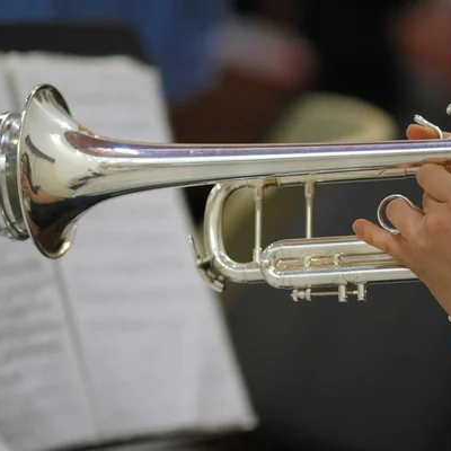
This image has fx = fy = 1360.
(1) Need to know the nearer one: the white paper @ column 141, row 271 or the trumpet bell @ column 23, row 173.
Solution: The trumpet bell.
(2) The spot at pixel column 362, row 194 or the spot at pixel column 347, row 279, farther from camera?
Solution: The spot at pixel column 362, row 194.
(3) How far is the trumpet bell @ column 23, row 173 located from the white paper @ column 141, row 271?
Solution: 0.3 m.
